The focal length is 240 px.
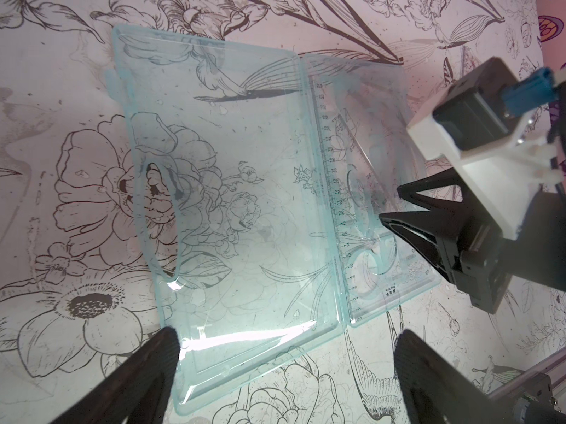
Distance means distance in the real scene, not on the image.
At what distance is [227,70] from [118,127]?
9.7cm

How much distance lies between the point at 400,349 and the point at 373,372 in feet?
0.642

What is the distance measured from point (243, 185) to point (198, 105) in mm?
70

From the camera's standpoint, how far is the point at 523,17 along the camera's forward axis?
470 millimetres

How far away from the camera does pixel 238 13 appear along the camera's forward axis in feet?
0.699

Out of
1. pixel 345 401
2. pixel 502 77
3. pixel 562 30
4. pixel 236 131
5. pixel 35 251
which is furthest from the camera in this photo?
pixel 562 30

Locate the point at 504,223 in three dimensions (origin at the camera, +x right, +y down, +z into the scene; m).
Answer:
(0.136, 0.006, 0.142)

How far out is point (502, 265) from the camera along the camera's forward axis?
0.522 ft

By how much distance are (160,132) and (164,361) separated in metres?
0.151

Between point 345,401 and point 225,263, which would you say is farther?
point 345,401

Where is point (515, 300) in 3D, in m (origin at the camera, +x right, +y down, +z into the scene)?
(0.372, 0.132, 0.371)

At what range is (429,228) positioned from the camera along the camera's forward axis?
185 millimetres

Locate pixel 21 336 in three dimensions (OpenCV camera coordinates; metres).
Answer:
(-0.154, 0.069, 0.144)

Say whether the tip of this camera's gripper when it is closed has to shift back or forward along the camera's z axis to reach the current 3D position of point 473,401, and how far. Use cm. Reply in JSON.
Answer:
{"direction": "back", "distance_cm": 3.7}

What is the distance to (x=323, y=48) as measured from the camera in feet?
0.819

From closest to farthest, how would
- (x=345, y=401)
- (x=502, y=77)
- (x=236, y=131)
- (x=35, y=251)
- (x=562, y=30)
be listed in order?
(x=502, y=77) < (x=35, y=251) < (x=236, y=131) < (x=345, y=401) < (x=562, y=30)

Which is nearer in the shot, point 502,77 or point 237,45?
point 502,77

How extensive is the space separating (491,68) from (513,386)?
0.455 m

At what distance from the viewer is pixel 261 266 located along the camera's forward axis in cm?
20.6

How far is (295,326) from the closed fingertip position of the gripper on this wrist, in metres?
0.128

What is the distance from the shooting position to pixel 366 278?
0.251 meters

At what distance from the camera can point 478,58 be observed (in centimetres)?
38.3

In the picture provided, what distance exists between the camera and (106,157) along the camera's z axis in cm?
16.6

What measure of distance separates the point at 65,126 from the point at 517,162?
0.275 metres

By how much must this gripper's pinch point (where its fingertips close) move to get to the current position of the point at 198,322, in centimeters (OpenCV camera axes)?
(-6.6, 3.0, 8.7)

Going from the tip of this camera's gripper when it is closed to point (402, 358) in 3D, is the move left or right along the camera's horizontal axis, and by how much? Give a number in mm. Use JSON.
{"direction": "right", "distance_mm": 42}
